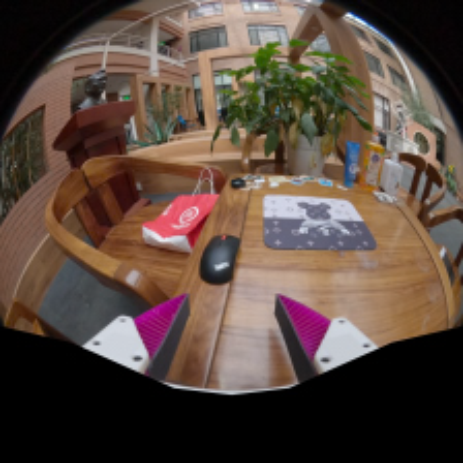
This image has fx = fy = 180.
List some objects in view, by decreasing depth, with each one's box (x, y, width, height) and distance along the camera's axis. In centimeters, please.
1. red paper bag: [143, 194, 76, 58], 66.0 cm
2. wooden chair: [45, 155, 160, 151], 63.4 cm
3. wooden chair: [76, 174, 75, 74], 62.5 cm
4. black computer mouse: [232, 178, 14, 10], 52.0 cm
5. blue tube: [345, 141, 15, 47], 44.1 cm
6. orange bottle: [360, 132, 24, 58], 40.9 cm
7. gray mouse pad: [263, 194, 113, 56], 37.4 cm
8. black computer mouse: [200, 236, 40, 49], 27.4 cm

